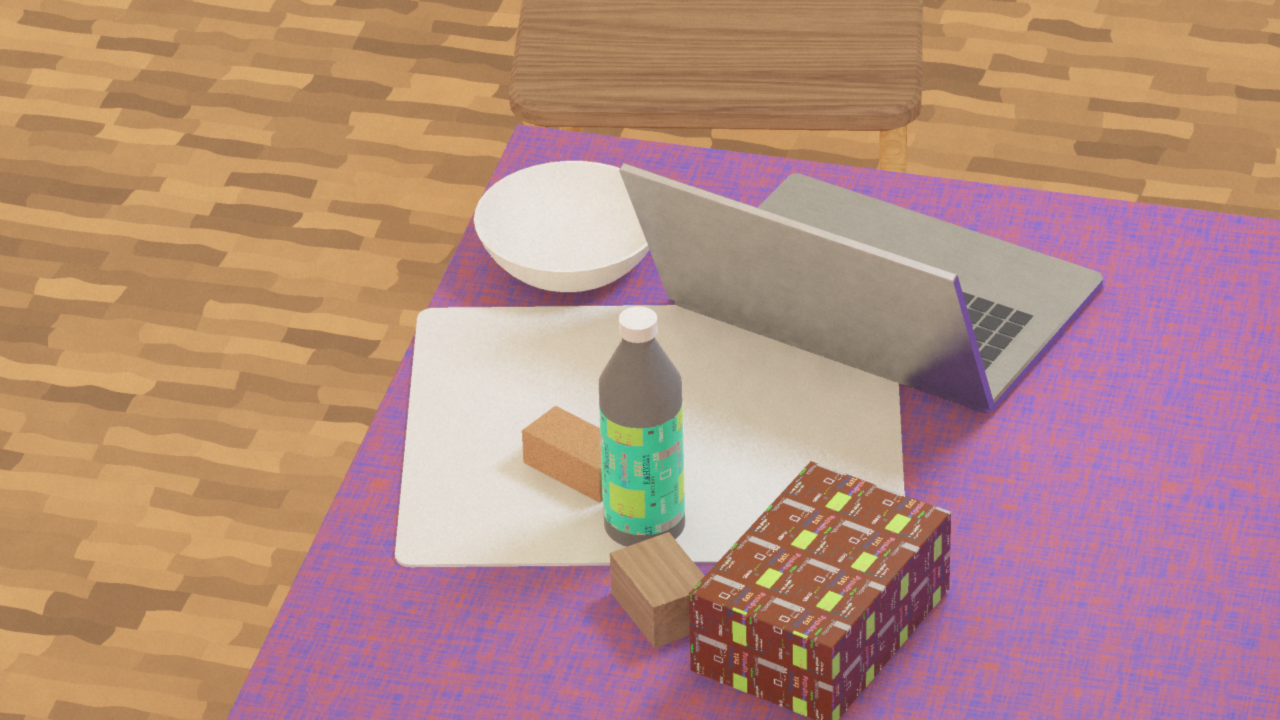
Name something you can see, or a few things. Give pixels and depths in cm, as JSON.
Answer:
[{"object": "block", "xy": [655, 587], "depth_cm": 337.3}, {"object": "bowl", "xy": [562, 226], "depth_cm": 381.9}]

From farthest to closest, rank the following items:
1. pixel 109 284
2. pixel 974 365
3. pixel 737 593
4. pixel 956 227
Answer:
pixel 109 284, pixel 956 227, pixel 974 365, pixel 737 593

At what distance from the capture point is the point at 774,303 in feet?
11.904

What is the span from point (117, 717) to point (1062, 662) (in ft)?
4.693

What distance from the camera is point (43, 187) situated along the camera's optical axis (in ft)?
17.196

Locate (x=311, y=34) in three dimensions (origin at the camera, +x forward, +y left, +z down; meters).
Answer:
(5.496, 0.421, -0.418)

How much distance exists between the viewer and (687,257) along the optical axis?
3.640 m

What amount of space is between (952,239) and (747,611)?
608 millimetres

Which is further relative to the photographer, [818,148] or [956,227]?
[818,148]

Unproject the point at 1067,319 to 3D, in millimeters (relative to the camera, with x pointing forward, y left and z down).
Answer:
(3683, -368, -35)

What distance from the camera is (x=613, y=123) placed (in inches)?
178.87

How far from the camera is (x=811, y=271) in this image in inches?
139.51

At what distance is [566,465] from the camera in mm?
3523

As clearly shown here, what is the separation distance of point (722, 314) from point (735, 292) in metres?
0.053

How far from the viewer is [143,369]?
4947 millimetres

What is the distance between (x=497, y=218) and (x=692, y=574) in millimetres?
529

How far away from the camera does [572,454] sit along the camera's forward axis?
11.523 ft

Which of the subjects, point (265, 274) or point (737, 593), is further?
point (265, 274)
